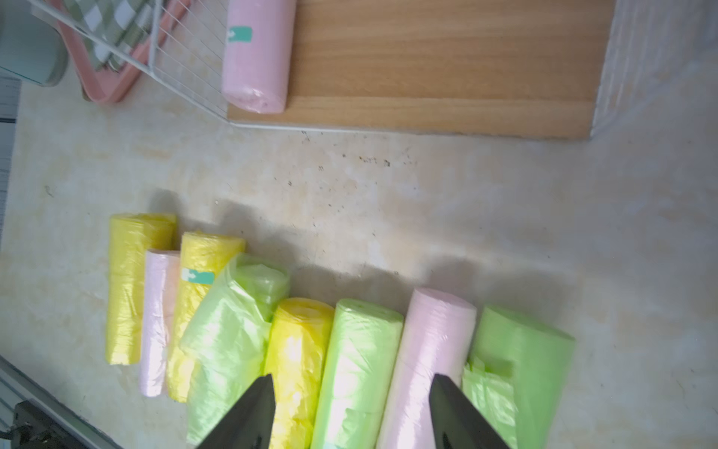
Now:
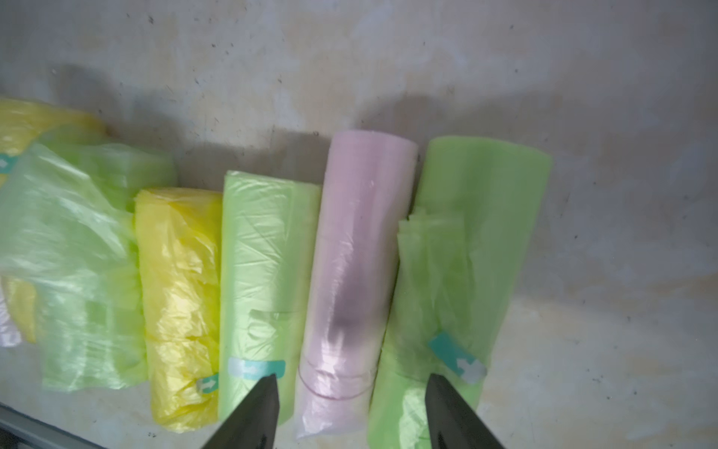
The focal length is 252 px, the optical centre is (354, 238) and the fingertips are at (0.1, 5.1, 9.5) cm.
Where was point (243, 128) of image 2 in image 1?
[342, 260]
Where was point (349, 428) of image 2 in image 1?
out of view
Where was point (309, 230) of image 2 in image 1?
[392, 353]
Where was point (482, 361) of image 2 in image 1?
out of view
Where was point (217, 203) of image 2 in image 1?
[327, 323]
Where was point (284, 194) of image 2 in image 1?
[379, 329]
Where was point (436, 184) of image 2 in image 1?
[491, 344]
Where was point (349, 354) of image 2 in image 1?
out of view
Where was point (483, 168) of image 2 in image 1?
[526, 343]
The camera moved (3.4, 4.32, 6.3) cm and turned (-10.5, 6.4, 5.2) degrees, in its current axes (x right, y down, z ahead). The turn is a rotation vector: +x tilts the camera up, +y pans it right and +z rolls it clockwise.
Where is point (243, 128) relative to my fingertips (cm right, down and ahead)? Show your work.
In image 1: (342, 260)
Lens distortion: small, but non-square pixels can throw off triangulation
Depth ≈ 15.7 cm
Right of the camera ≈ -6.9 cm
Down from the camera ≈ -6.4 cm
From the fingertips = (right, down, depth) - fingertips = (-6.9, -6.4, 15.7) - (0.1, 5.1, 9.5) = (-7.0, -11.5, 6.2) cm
Would the fingertips close on that exact spot? no
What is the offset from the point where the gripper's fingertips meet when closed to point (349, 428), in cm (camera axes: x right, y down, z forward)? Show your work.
In image 1: out of view, so can't triangulate
Depth ≈ 12.8 cm
Right of the camera ≈ -0.2 cm
Down from the camera ≈ 9.0 cm
From the fingertips = (right, down, depth) - fingertips = (-0.2, 9.0, 12.8) - (0.1, 5.1, 9.5) = (-0.3, 3.9, 3.3) cm
Would the fingertips close on that exact spot? no
